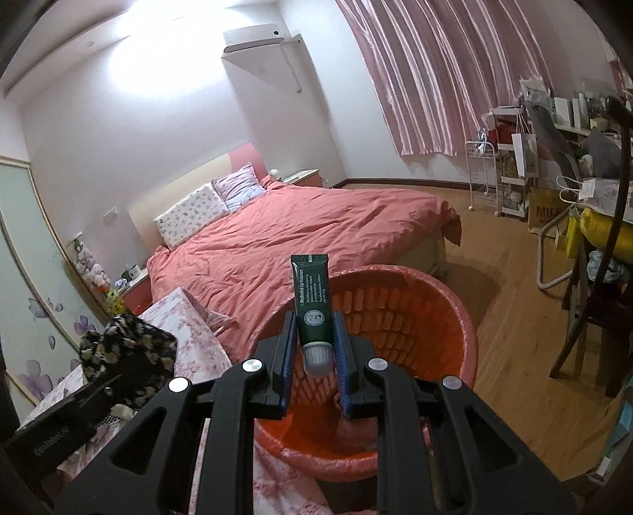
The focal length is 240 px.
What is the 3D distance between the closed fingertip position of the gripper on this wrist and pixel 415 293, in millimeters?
224

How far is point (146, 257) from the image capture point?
6.801 ft

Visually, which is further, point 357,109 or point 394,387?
point 357,109

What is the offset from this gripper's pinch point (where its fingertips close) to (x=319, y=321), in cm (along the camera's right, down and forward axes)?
(0.1, -0.7, -1.6)

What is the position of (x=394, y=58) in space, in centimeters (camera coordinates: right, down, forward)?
(73.2, -187.1, 163.1)

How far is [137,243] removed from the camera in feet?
6.539

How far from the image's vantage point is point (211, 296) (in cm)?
94.4

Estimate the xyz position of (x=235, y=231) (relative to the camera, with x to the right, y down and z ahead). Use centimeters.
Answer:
(-57.9, -19.1, 169.1)

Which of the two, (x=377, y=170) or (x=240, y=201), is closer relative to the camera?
(x=240, y=201)

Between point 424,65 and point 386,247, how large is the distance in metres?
1.904

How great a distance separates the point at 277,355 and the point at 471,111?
2.216m

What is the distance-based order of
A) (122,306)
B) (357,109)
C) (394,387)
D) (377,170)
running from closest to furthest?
(394,387) < (122,306) < (357,109) < (377,170)

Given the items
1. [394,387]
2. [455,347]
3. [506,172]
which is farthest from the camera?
[506,172]

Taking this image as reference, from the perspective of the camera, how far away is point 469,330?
0.203 meters

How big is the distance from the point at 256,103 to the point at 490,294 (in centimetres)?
287.0

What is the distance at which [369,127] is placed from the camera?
8.216 feet

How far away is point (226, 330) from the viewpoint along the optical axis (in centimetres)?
70.8

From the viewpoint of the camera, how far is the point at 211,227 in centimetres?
201.1

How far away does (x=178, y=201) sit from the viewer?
2088 mm

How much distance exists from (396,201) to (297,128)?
2.176m

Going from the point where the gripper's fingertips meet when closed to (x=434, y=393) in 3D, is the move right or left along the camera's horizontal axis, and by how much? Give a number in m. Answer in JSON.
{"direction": "right", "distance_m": 0.039}

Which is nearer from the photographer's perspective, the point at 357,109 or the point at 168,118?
the point at 168,118

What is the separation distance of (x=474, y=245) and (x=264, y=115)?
252.2cm

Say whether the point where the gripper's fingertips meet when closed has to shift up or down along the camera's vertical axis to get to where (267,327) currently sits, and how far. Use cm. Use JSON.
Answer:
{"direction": "down", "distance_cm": 6.1}

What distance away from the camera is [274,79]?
237.8 cm

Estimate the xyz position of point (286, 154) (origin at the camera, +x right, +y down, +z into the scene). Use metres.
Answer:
(-0.359, -1.244, 2.725)

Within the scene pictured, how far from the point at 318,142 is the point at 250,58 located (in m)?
1.453
